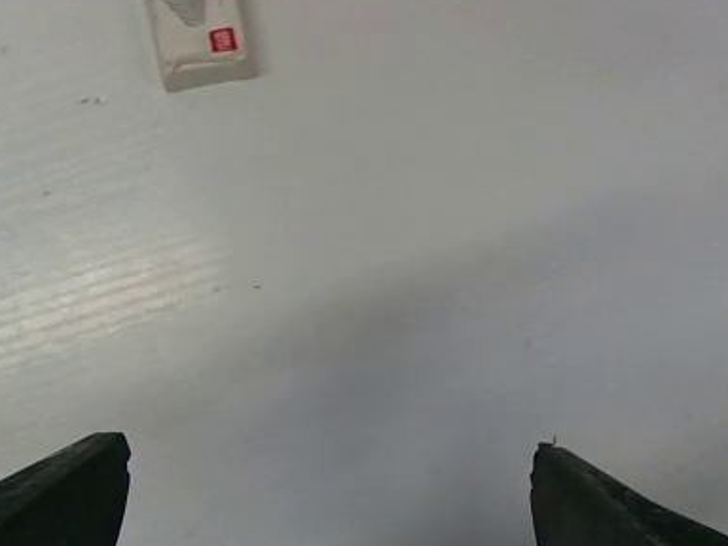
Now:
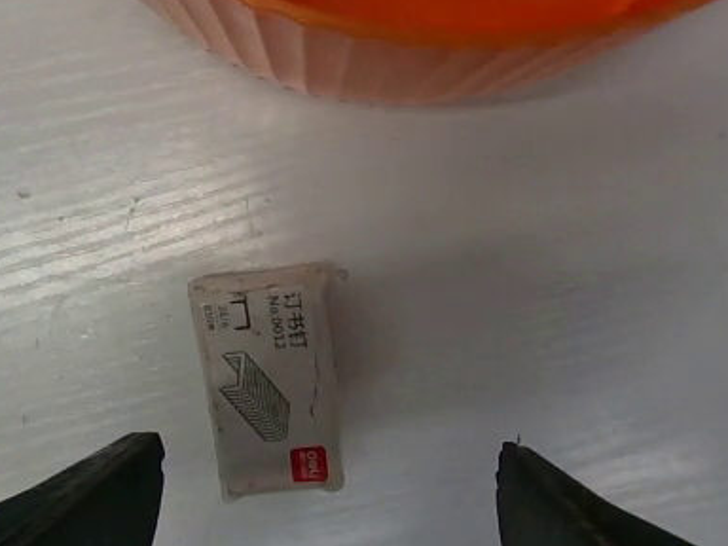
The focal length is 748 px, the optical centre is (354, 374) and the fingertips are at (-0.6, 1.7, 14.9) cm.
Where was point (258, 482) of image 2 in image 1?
[186, 54]
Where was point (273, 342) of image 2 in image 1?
out of view
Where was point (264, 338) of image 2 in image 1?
out of view
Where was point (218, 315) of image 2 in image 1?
out of view
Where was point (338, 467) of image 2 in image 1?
[244, 41]
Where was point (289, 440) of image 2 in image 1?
[206, 24]
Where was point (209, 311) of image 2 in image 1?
out of view
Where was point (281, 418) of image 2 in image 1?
[199, 8]
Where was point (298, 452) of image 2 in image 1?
[214, 32]
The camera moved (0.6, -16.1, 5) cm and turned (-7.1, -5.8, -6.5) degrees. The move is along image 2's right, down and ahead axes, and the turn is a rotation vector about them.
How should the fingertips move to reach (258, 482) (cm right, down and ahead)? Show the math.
In image 1: (186, 54)
Lens distortion: small
Corrected for the turn = (186, 54) rotated by (7.1, 5.8, 6.5) degrees = (300, -70)
Parallax in y = -70 - 482 = -552 px
Pixels from centre = -70 - 374 = -444 px
Depth = (focal length * move down - pixels from centre * move ahead) / parallax = (748 * (-16.1) - (-444) * 5) / (-552) = (-12042.8 - (-2220)) / (-552) = -9822.8 / (-552) = 17.8 cm
Right of the camera = (x - centre x) * depth / focal length = (258 - 354) * 17.8 / 748 = -2.3 cm
Down from the camera = (y - centre y) * depth / focal length = (482 - 374) * 17.8 / 748 = 2.6 cm
From the fingertips = (right, down, depth) - fingertips = (-2.3, 2.6, 17.8) - (-0.6, 1.7, 14.9) = (-1.7, 0.9, 2.9) cm
Is that point where the fingertips would close? no
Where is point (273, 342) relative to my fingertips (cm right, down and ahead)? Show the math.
In image 1: out of view, so can't triangulate
Depth by eye ~ 17.1 cm
Right of the camera = (x - centre x) * depth / focal length = (273 - 354) * 17.1 / 748 = -1.9 cm
Down from the camera = (y - centre y) * depth / focal length = (342 - 374) * 17.1 / 748 = -0.7 cm
From the fingertips = (right, down, depth) - fingertips = (-1.9, -0.7, 17.1) - (-0.6, 1.7, 14.9) = (-1.3, -2.4, 2.2) cm
Is that point where the fingertips would close? no
